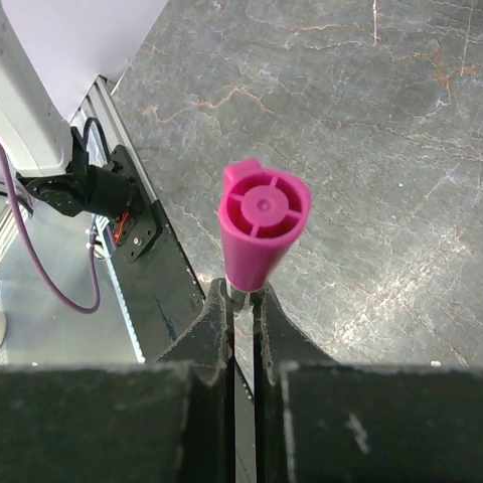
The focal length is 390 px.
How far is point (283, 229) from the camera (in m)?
0.07
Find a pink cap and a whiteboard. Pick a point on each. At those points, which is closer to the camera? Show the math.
Pink cap: pixel (265, 206), depth ≈ 7.3 cm
Whiteboard: pixel (76, 40), depth ≈ 66.9 cm
Compare the depths: 7.3 < 66.9
Answer: pink cap
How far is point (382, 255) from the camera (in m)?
0.31
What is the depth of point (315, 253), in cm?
34.7
